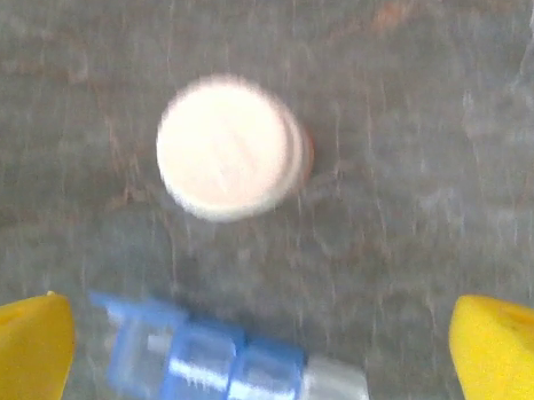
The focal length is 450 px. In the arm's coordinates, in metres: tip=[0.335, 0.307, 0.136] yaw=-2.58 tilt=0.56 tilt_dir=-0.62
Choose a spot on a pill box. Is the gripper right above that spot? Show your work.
Pill box: pixel (233, 376)
Where the gripper would land: (319, 239)
Error right in the image ≈ -0.035 m
Error up in the image ≈ -0.058 m
Image right, in the arm's axes = (cos(yaw), sin(yaw)) = (cos(-2.58), sin(-2.58)) = (-0.846, -0.533)
Image up, in the arm's axes = (-sin(yaw), cos(yaw)) = (0.533, -0.846)
Move = error right × image right + error up × image up = -0.035 × (-0.846, -0.533) + (-0.058) × (0.533, -0.846) = (-0.001, 0.068) m
New position = tip + move = (0.335, 0.307) + (-0.001, 0.068) = (0.334, 0.375) m
Length of the move = √((-0.001)² + 0.068²) = 0.068 m
Lined up (within 0.02 m)? 0.068 ≥ 0.02, so no
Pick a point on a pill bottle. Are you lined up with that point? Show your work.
Pill bottle: pixel (229, 147)
Where the gripper would land: (319, 239)
Error right in the image ≈ -0.018 m
Error up in the image ≈ 0.037 m
Image right, in the arm's axes = (cos(yaw), sin(yaw)) = (cos(-2.58), sin(-2.58)) = (-0.846, -0.533)
Image up, in the arm's axes = (-sin(yaw), cos(yaw)) = (0.533, -0.846)
Move = error right × image right + error up × image up = -0.018 × (-0.846, -0.533) + 0.037 × (0.533, -0.846) = (0.035, -0.022) m
New position = tip + move = (0.335, 0.307) + (0.035, -0.022) = (0.370, 0.285) m
Length of the move = √(0.035² + (-0.022)²) = 0.041 m
Lined up (within 0.02 m)? 0.041 ≥ 0.02, so no
